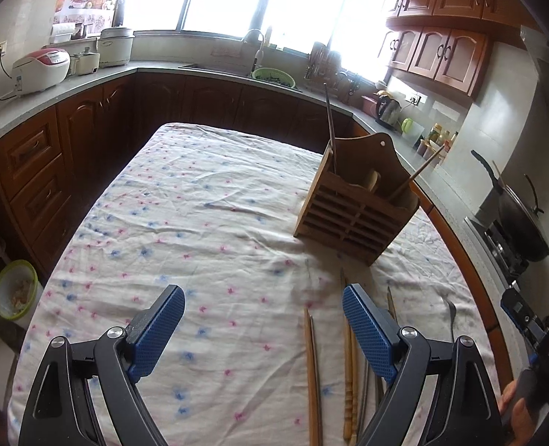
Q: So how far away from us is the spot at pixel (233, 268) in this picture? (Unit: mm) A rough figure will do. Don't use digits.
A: Two hundred sixty-eight millimetres
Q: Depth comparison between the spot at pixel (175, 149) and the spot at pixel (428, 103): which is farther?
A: The spot at pixel (428, 103)
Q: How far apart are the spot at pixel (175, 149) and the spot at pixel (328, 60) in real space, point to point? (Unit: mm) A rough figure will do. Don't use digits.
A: One thousand five hundred sixty-four millimetres
